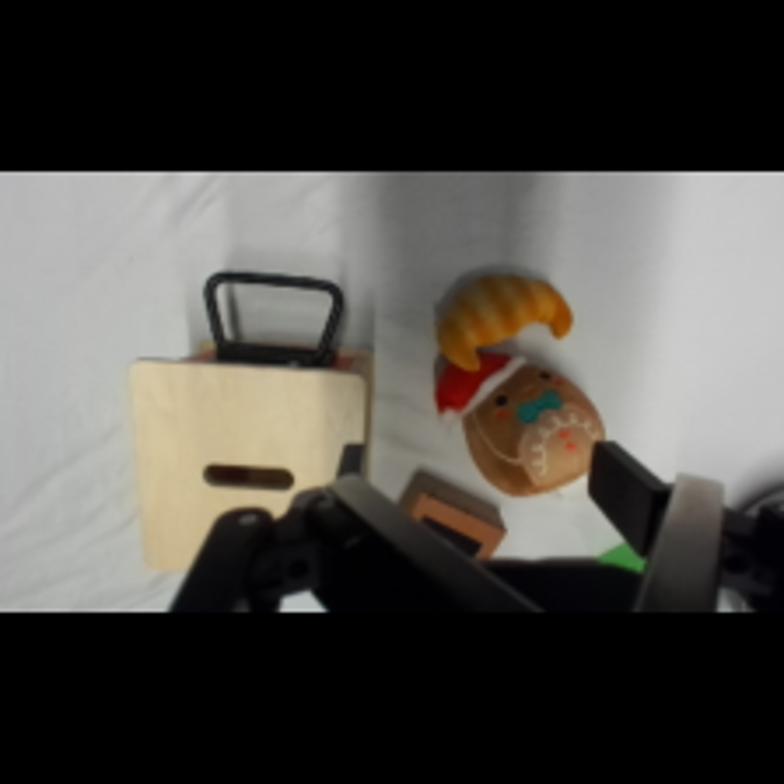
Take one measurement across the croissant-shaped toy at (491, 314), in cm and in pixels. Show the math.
True size ≈ 11.1 cm
Endpoints: (434, 335), (559, 290)
Size in pixels = √((559 - 434)² + (335 - 290)²) = 133 px
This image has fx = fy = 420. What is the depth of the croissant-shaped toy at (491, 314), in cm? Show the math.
Depth = focal length · true size / size in pixels = 420 · 11.1 / 133 = 35.1 cm
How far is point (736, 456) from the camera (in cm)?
40.5
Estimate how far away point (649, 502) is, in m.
0.115
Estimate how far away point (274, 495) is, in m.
0.297
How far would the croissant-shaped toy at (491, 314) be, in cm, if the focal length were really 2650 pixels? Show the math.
Depth = focal length · true size / size in pixels = 2650 · 11.1 / 133 = 221.2 cm
